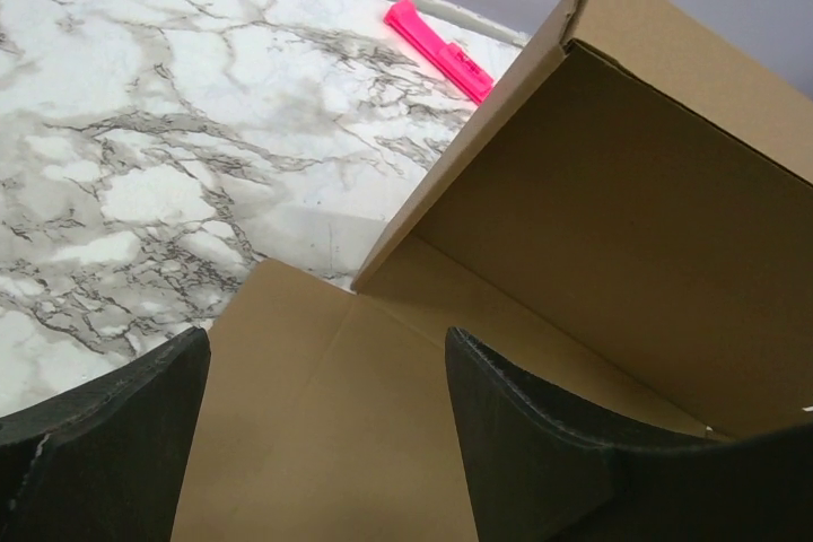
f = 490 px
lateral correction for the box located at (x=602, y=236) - Right
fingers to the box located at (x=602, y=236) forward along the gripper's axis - 4 inches
